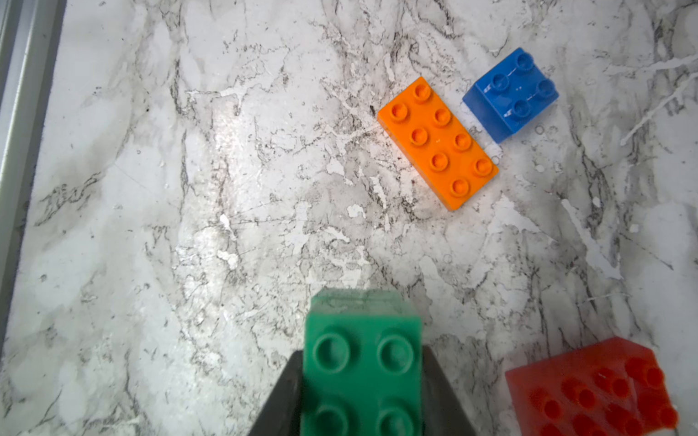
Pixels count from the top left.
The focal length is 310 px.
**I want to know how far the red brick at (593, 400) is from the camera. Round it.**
14 cm

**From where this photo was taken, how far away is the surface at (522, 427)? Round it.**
16 cm

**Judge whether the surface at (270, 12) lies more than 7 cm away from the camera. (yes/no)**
yes

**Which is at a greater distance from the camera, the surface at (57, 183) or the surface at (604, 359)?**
the surface at (57, 183)

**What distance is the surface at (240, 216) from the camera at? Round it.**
17 cm

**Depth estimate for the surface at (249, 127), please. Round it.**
17 cm

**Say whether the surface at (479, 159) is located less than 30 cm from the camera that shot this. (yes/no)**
yes

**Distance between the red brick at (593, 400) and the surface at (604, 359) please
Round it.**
2 cm

